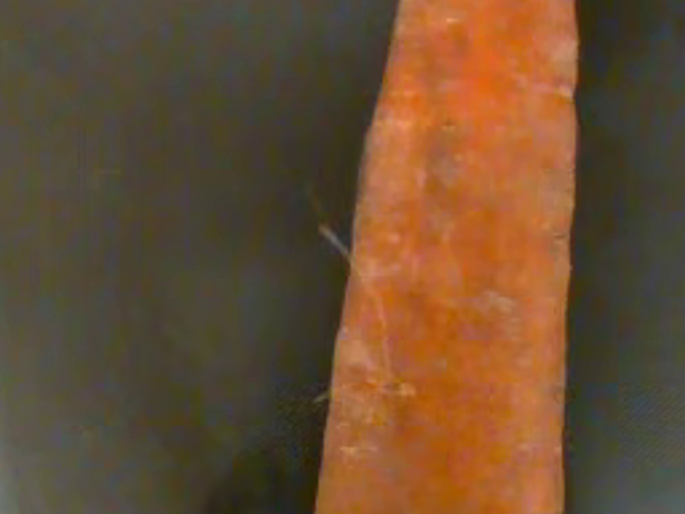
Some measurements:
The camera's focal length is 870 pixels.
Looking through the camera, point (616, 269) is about 91 millimeters away.
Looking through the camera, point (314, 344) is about 94 millimeters away.
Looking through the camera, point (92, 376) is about 95 millimeters away.
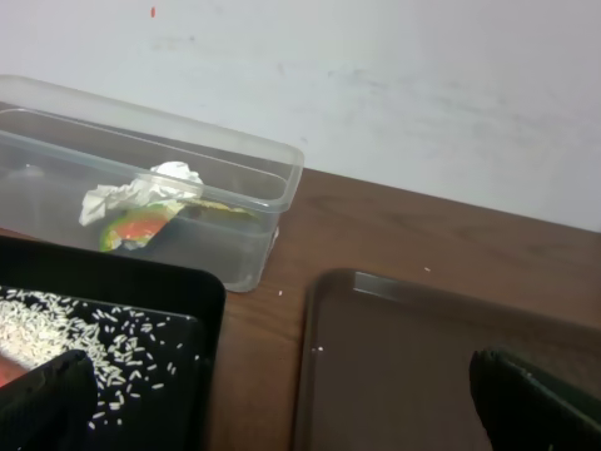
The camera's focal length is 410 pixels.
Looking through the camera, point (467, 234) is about 557 millimeters away.
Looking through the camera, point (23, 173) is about 314 millimeters away.
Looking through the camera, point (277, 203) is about 298 millimeters away.
